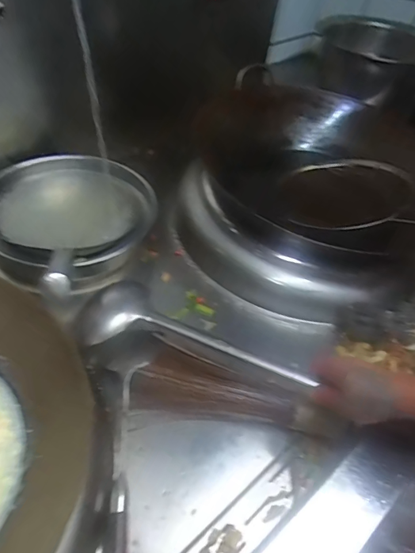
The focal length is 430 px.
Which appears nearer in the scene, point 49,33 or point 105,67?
point 49,33

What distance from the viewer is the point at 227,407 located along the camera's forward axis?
0.579 metres

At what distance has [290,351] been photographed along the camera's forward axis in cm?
73.9

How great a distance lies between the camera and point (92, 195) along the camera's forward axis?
70.9 cm

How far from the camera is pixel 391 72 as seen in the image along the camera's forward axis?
34.94 inches

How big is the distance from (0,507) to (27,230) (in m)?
0.427

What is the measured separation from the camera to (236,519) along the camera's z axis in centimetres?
51.7

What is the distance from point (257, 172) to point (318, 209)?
14.9 centimetres

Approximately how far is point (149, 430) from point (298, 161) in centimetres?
62.0

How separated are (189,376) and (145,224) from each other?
28.3 cm

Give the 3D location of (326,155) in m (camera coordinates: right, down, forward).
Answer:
(0.241, -0.245, 0.918)

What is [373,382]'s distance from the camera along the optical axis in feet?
1.611

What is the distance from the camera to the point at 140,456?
1.784 ft

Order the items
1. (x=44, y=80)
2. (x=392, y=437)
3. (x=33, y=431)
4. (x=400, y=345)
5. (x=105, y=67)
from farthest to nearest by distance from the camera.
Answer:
(x=105, y=67)
(x=44, y=80)
(x=400, y=345)
(x=392, y=437)
(x=33, y=431)

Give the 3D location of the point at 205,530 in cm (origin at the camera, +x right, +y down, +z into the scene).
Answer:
(-0.4, 30.3, 50.1)

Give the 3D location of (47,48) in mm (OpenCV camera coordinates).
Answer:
(-281, -394, 755)

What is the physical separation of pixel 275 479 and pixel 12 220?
1.839 ft

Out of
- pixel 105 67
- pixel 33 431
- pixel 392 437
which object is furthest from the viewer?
pixel 105 67

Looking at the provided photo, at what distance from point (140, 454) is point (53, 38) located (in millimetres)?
687

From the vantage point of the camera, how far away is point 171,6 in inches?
35.16

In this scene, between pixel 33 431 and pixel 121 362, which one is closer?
pixel 33 431

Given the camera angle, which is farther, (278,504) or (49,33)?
(49,33)

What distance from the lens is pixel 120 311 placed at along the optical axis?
601 millimetres
